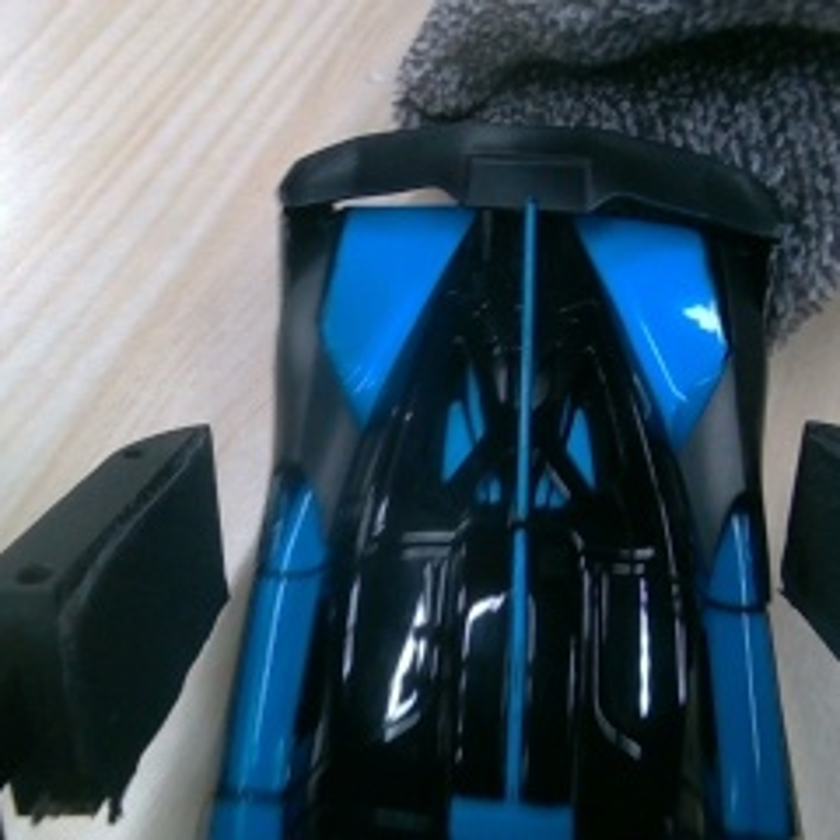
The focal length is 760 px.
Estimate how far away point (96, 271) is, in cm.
13.8
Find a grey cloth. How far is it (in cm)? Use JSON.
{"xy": [782, 85], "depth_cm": 11.5}
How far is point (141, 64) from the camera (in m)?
0.159
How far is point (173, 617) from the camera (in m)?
0.080
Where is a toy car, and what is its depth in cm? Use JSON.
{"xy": [505, 684], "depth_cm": 7.8}
